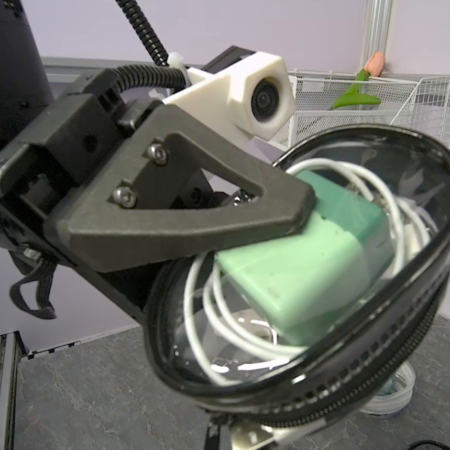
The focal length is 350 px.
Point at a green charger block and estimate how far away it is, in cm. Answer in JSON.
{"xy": [300, 277], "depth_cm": 9.4}
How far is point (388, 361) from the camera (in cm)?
8.7
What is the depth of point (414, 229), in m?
0.096
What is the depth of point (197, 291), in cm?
10.6
